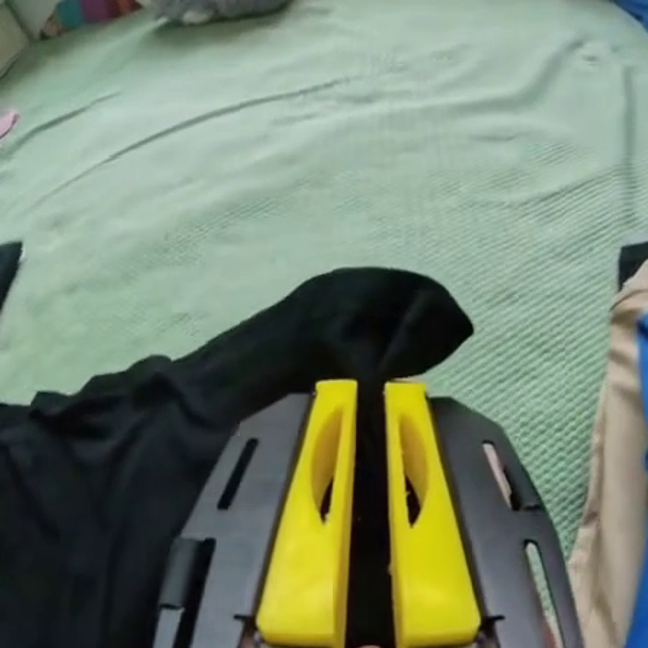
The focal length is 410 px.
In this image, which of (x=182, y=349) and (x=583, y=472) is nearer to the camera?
(x=583, y=472)

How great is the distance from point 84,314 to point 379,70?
0.541m

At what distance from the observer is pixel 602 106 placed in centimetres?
47.3

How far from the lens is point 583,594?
0.161 metres

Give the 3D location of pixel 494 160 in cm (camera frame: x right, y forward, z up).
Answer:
(18.3, 41.6, 19.0)

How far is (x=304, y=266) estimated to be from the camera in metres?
0.379

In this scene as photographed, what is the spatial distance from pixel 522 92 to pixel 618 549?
1.939ft

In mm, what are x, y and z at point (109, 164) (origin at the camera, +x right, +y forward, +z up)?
(-319, 551, 243)

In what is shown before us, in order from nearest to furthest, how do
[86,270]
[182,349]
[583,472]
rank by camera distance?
[583,472]
[182,349]
[86,270]

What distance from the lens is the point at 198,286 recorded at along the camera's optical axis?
0.393 metres

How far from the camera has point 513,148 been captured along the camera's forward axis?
425mm

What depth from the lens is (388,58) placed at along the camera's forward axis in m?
0.609

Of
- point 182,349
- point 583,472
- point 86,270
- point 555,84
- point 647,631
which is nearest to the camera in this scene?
point 647,631

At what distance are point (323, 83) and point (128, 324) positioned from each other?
45.5cm

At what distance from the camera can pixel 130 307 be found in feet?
1.309

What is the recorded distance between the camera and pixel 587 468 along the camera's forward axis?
240 mm

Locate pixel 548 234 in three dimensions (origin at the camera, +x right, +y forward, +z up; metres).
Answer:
(0.209, 0.348, 0.093)

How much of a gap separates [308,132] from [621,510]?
1.655 ft

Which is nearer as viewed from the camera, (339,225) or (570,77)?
(339,225)

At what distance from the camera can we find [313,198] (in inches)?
16.68

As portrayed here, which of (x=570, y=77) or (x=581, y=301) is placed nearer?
(x=581, y=301)

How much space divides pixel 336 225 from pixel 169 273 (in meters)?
0.176

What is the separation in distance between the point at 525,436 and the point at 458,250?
177mm
